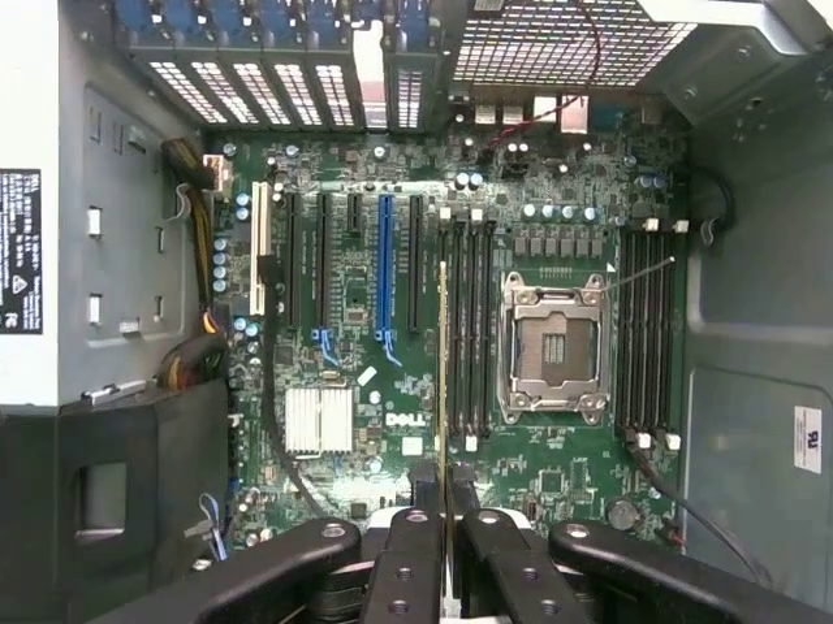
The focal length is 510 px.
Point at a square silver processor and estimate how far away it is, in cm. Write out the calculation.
Location: (553, 343)
Endpoints: (553, 287), (553, 411)
Size in pixels = 411 - 287 = 124 px
Real size ~ 8.4 cm
Depth = focal length * real size / size in pixels = 510 * 8.4 / 124 = 34.5 cm
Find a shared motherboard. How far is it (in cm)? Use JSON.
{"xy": [548, 233], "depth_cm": 35.0}
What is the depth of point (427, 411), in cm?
35.1
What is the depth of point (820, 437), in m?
0.237
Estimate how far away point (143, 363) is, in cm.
26.9
